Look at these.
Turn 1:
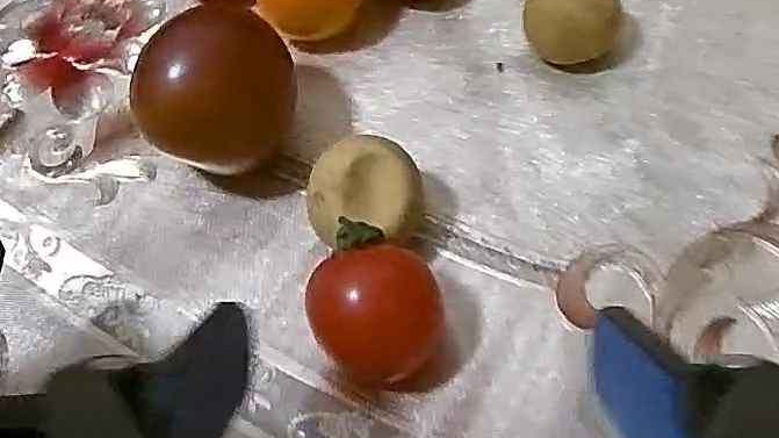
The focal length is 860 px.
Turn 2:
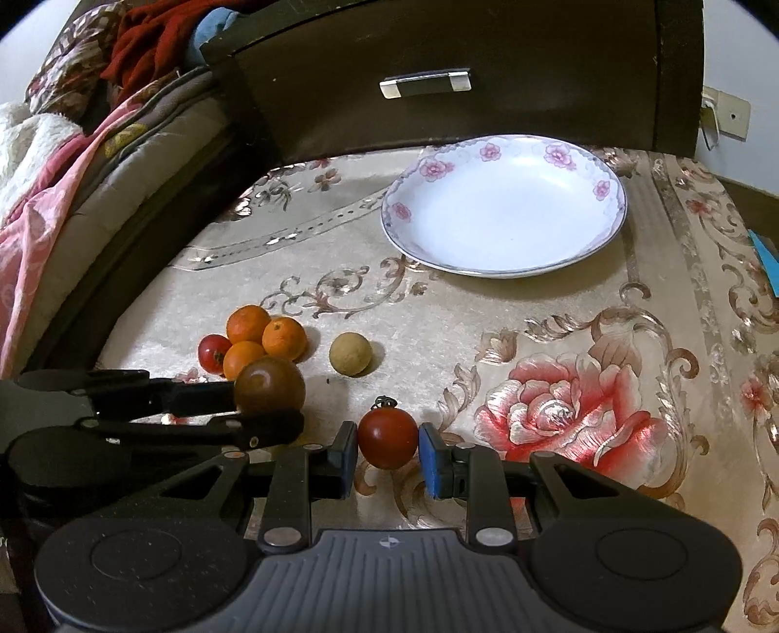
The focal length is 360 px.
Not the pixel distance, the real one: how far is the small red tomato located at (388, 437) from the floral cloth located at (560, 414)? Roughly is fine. Around 9 centimeters.
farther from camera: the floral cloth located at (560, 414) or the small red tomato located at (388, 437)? The floral cloth is more distant.
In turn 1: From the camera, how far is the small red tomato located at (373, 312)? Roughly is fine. It's about 17 centimeters away.
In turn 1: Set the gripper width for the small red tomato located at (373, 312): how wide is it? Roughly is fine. roughly 3 centimeters
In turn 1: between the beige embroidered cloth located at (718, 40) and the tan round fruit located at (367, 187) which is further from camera The beige embroidered cloth, by depth.
